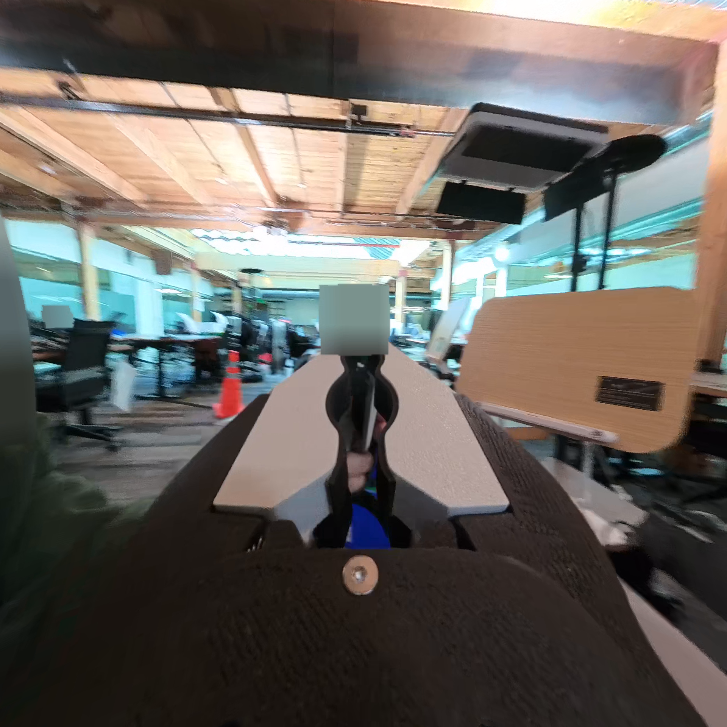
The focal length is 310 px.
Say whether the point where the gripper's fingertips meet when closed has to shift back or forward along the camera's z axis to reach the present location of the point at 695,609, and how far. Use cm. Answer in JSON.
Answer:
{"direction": "forward", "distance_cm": 22.9}

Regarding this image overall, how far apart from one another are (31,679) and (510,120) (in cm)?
90.4

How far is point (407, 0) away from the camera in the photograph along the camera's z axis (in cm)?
173.9

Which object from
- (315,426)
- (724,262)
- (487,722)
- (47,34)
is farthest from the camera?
(724,262)

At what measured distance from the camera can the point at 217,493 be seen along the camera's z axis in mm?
67

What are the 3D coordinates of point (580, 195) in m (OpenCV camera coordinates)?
(0.453, -0.351, 0.636)

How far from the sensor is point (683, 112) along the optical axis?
6.871ft

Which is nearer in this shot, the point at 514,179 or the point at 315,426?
the point at 315,426

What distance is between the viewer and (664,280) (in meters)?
3.615

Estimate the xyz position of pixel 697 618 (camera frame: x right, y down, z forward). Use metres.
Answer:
(0.398, 0.304, 0.363)

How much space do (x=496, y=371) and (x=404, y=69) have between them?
2234mm

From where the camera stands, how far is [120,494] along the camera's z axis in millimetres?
1802

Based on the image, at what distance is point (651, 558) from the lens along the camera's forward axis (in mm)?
444

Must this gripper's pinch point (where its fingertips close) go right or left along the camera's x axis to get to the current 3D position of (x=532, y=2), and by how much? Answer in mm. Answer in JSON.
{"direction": "right", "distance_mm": 967}

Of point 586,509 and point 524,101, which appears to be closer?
point 586,509

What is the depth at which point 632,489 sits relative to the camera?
1.929m

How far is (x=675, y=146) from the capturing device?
2663 millimetres

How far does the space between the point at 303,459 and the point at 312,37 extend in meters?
2.571

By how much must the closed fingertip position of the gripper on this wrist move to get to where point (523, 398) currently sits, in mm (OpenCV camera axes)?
(281, 75, 384)

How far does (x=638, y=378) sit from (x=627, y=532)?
0.805 ft

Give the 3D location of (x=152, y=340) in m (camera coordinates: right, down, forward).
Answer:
(-2.681, -0.286, 3.867)

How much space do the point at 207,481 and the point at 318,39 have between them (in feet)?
8.435

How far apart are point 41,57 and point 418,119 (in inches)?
121.71

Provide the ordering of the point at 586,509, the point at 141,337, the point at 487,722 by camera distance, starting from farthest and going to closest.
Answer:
the point at 141,337
the point at 586,509
the point at 487,722

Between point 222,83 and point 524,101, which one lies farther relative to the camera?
point 524,101

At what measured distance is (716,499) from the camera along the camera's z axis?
63.20 inches

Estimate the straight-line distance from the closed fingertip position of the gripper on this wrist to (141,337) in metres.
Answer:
4.982
